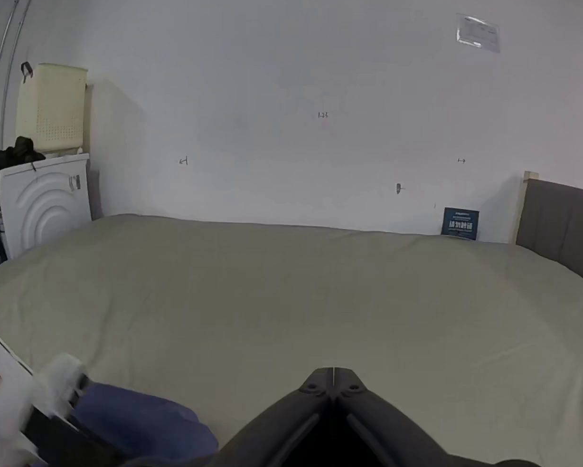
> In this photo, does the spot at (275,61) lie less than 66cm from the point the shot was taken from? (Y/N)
N
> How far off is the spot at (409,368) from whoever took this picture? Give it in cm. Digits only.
32
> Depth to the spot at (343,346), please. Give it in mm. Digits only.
383
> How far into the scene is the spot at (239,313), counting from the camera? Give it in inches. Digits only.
19
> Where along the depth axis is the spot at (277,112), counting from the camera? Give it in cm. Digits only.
108
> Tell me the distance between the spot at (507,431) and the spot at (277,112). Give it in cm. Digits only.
121
